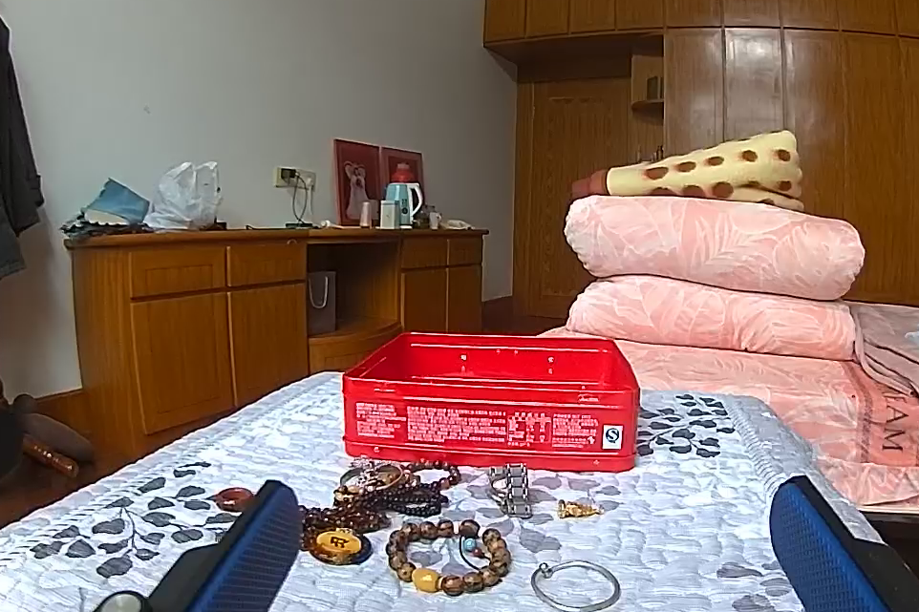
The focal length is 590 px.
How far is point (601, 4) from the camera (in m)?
3.662
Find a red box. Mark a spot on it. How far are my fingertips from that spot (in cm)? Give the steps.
Where the fingertips would meet: pixel (539, 477), depth: about 12.9 cm
Red box: pixel (553, 404), depth: about 45.8 cm
Forward = object depth - fingertip depth = 45.8 - 12.9 = 32.9 cm
Right of the fingertips: about 1.4 cm
Down from the fingertips: about 3.3 cm
Distance = sqrt(forward^2 + right^2 + down^2) = sqrt(32.9^2 + 1.4^2 + 3.3^2) = 33.1 cm
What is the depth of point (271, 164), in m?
2.421
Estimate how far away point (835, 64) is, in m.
3.101
